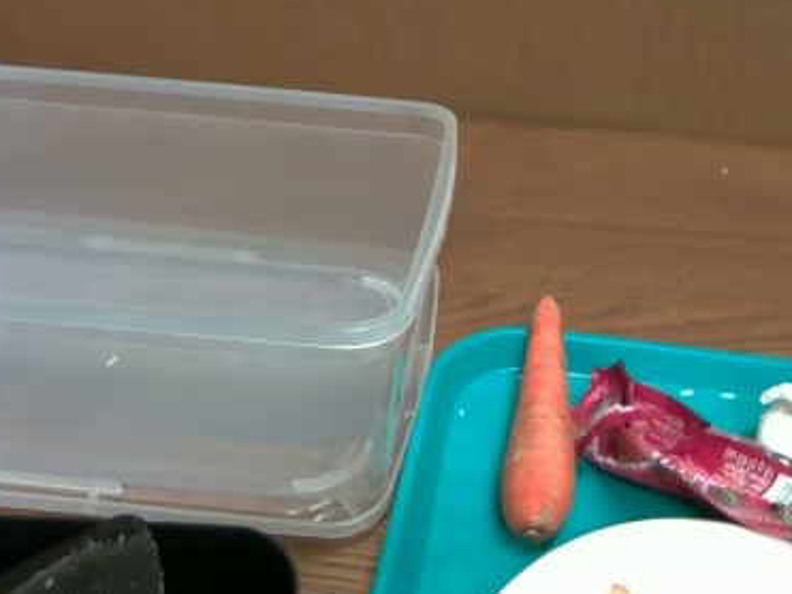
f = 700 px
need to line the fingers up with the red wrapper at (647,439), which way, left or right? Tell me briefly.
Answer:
In this image, the red wrapper at (647,439) sits on the gripper's right.
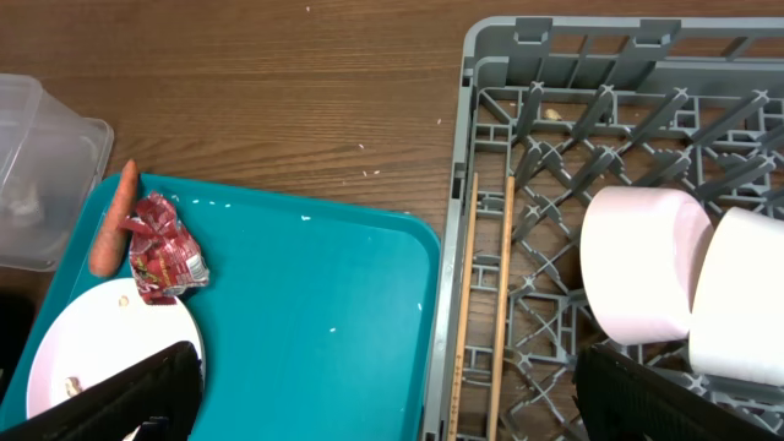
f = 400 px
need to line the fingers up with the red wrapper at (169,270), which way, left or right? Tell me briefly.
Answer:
In this image, the red wrapper at (169,270) sits on the gripper's left.
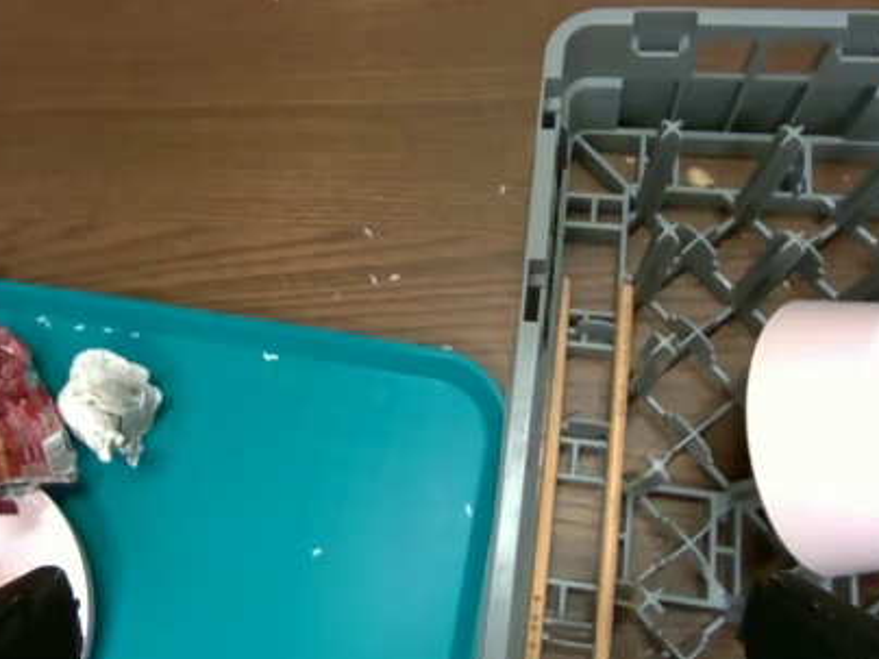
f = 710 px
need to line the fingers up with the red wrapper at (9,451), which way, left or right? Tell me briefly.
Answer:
In this image, the red wrapper at (9,451) sits on the gripper's left.
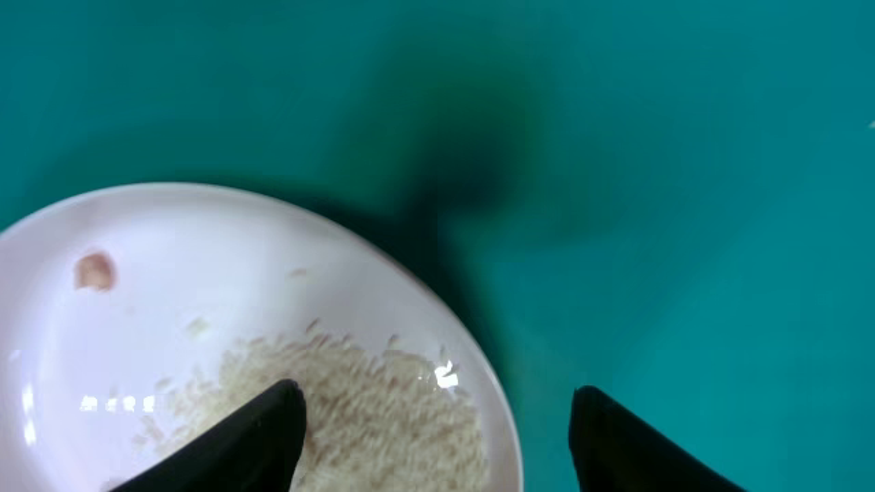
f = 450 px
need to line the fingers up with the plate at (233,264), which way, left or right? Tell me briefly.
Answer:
In this image, the plate at (233,264) sits on the gripper's left.
